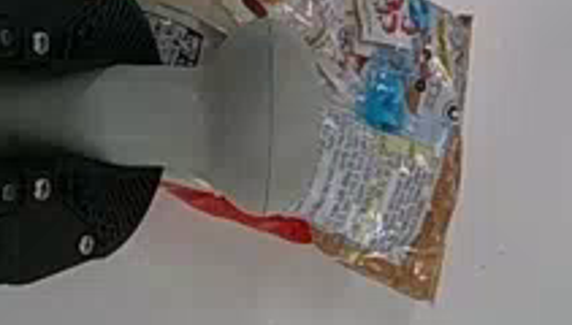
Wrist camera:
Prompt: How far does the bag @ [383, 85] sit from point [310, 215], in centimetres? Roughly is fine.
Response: 8

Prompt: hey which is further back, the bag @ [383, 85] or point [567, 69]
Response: point [567, 69]

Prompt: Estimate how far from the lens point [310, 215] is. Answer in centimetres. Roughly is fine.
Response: 27

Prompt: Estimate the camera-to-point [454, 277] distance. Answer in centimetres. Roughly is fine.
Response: 36

